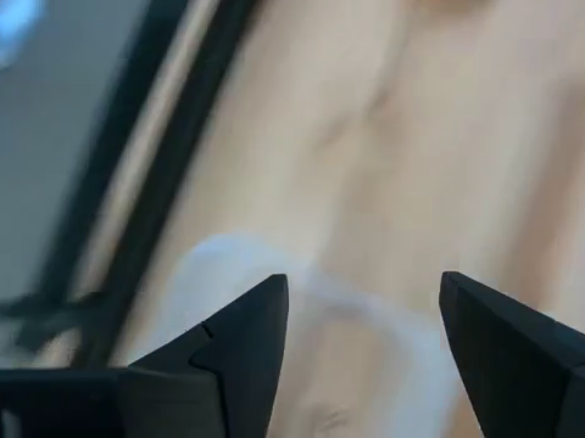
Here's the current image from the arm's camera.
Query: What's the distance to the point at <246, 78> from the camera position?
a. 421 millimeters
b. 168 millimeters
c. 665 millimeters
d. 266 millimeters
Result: d.
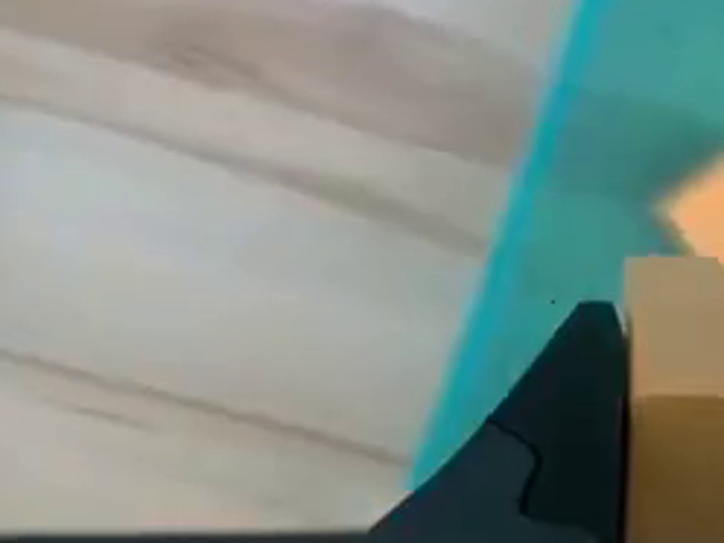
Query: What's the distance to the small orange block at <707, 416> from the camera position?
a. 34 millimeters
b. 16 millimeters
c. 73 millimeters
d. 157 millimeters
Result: c.
